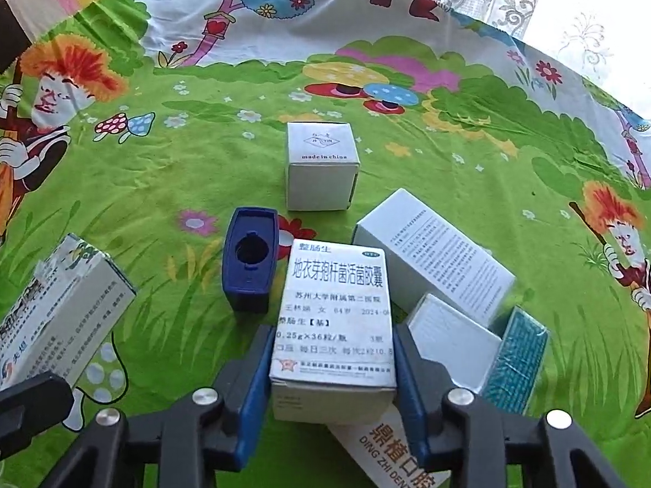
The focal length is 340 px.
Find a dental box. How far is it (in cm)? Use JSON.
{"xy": [392, 458], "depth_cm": 12.6}
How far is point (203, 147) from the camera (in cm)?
23.3
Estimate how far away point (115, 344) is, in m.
0.148
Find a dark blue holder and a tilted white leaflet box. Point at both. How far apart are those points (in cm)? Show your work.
Dark blue holder: pixel (249, 268), depth ~ 15.9 cm
Tilted white leaflet box: pixel (431, 260), depth ~ 16.1 cm
Gap across the image ~ 8.8 cm
Depth gap = 16.1 - 15.9 = 0.2 cm
Total distance = sqrt(gap across the image**2 + depth gap**2) = sqrt(8.8**2 + 0.2**2) = 8.8 cm
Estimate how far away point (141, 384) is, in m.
0.140
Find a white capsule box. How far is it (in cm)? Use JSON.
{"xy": [335, 320], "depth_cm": 11.5}
